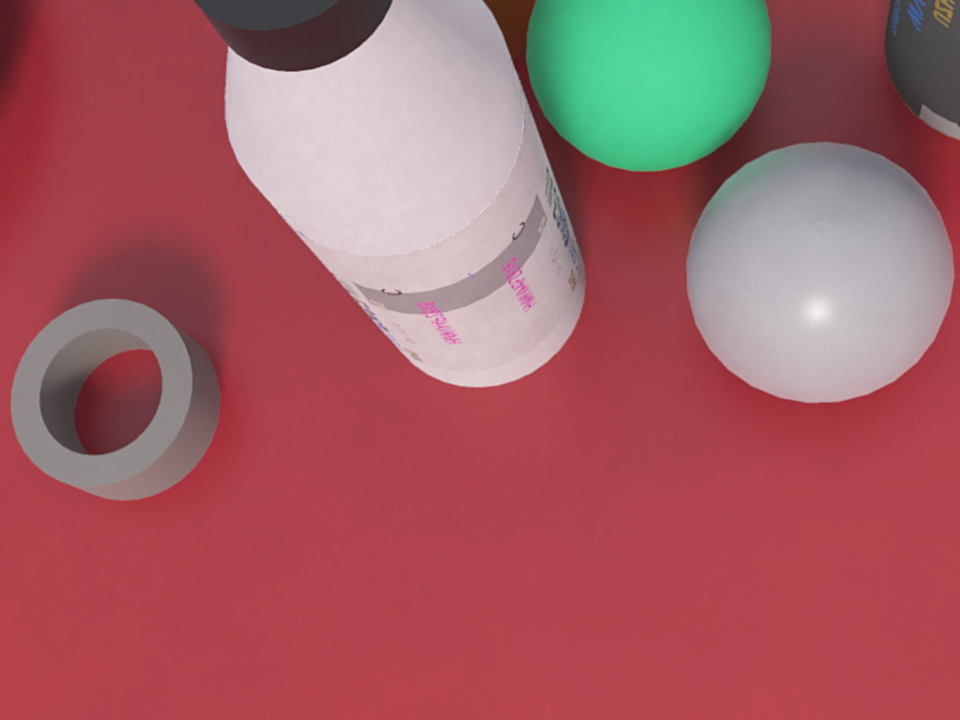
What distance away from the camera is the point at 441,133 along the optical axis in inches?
9.41

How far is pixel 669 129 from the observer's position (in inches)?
12.65

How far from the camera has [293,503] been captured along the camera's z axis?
35.6cm

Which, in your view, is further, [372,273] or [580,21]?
[580,21]

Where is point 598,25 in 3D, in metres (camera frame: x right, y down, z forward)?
(0.026, -0.072, 0.314)

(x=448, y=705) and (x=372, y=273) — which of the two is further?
(x=448, y=705)

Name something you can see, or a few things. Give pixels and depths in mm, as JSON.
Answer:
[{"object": "ball", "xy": [820, 272], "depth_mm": 290}]

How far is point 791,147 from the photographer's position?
0.311m

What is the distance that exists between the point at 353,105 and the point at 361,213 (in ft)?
0.079

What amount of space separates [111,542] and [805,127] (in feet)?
0.658

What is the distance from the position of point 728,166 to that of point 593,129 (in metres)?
0.048

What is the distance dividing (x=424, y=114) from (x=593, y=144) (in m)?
0.103

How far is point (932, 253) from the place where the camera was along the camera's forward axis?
0.972ft

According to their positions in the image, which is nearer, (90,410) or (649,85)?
(649,85)

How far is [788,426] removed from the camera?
33.8cm

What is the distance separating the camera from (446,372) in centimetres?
34.5

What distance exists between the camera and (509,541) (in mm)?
343

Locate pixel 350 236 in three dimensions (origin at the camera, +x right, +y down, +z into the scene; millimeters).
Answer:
(-23, -22, 255)
